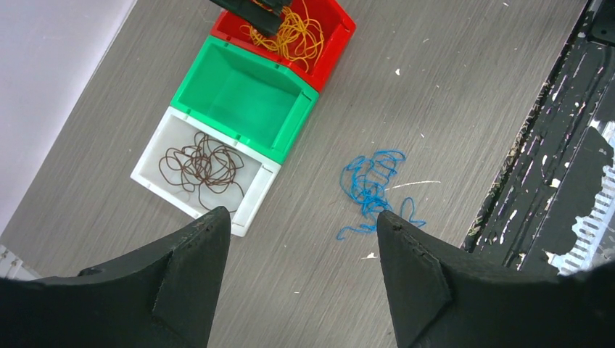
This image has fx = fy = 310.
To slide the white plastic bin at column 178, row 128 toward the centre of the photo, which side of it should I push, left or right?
left
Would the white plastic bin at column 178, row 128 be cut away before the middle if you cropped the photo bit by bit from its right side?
no
